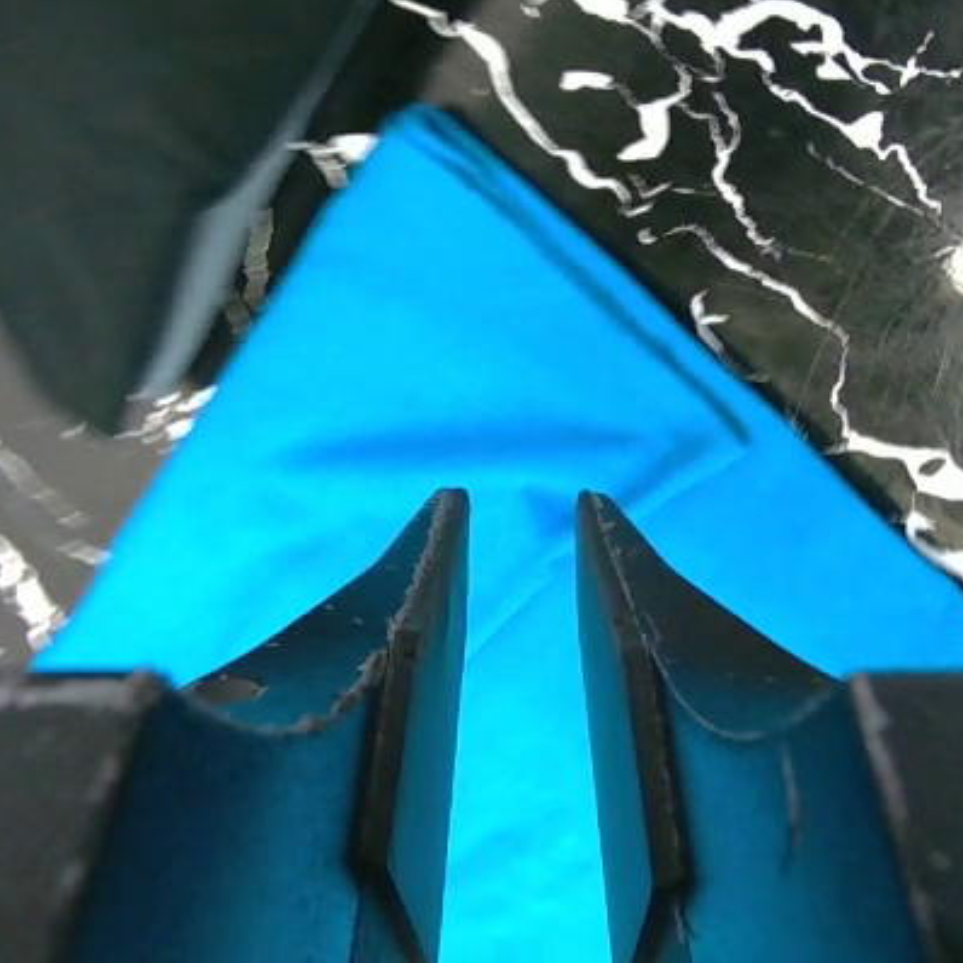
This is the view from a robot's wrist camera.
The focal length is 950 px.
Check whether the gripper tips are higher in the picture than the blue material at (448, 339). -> No.
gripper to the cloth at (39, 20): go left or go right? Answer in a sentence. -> Relative to my fingers, the cloth at (39, 20) is on my left.
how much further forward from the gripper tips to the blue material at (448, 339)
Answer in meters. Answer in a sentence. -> The approach depth from the fingertips to the blue material at (448, 339) is about 0.100 meters.
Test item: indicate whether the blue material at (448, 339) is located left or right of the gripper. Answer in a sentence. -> Horizontally, the blue material at (448, 339) is offset from the gripper to the left.
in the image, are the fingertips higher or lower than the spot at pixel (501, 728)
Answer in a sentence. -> In the image, the fingertips appear higher than the spot at pixel (501, 728).
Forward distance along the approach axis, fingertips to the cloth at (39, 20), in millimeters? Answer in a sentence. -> Depth-wise, along the approach, the cloth at (39, 20) lies in front of the fingers by 125 millimeters.
